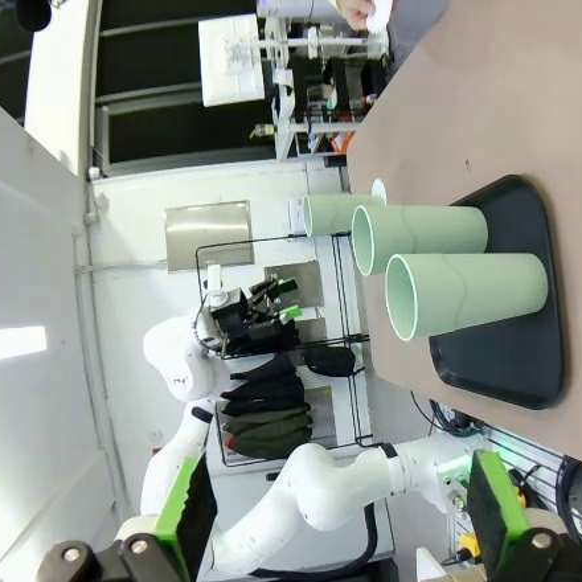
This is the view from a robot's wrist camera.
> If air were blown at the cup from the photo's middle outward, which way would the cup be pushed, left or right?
right
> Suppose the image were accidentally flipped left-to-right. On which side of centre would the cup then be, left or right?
left
